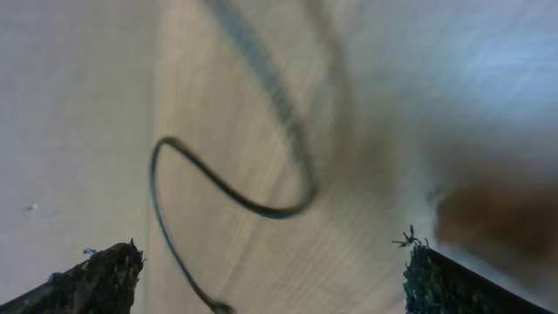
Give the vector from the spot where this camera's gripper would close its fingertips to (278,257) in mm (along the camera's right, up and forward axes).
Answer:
(2, -31, 87)

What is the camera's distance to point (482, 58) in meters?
0.084

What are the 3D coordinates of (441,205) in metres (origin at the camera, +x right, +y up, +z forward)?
(0.060, -0.018, 0.103)

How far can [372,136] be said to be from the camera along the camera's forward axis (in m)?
0.115

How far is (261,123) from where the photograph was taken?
162 millimetres

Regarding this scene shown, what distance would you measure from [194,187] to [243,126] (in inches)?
3.85

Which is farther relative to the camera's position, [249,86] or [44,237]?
[44,237]

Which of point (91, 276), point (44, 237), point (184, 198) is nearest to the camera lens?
point (91, 276)

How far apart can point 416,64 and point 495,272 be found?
0.076m

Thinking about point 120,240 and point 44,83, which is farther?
point 120,240

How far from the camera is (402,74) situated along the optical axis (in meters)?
0.101

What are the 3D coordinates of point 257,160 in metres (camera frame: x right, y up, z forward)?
(-0.011, -0.003, 0.172)

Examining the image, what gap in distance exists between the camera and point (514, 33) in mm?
78

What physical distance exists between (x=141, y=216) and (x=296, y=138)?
31.3 centimetres

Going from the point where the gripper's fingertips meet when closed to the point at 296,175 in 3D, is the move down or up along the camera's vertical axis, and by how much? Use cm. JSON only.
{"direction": "up", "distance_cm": 2.4}

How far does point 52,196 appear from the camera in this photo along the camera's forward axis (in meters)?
0.275

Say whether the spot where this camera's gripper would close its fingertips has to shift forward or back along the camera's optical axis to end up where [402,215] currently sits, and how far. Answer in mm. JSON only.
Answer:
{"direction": "forward", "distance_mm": 20}

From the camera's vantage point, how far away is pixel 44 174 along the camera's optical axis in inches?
10.05

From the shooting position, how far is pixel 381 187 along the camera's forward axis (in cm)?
11.8

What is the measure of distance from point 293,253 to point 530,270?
11.0 centimetres

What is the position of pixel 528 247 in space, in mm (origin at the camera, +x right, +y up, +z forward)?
(79, -29, 87)

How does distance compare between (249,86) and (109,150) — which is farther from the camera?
(109,150)

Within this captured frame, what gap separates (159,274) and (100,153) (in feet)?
0.668

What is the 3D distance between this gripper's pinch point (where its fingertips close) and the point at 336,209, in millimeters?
53

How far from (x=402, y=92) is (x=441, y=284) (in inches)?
2.52

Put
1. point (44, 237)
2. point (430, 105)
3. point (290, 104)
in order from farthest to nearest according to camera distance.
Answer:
1. point (44, 237)
2. point (290, 104)
3. point (430, 105)

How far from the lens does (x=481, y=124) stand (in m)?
0.088
